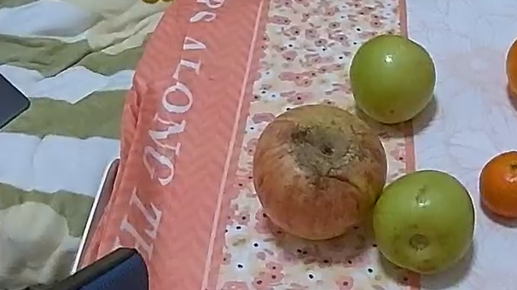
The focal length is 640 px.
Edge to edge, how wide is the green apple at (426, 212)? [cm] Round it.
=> Best guess: 5 cm.
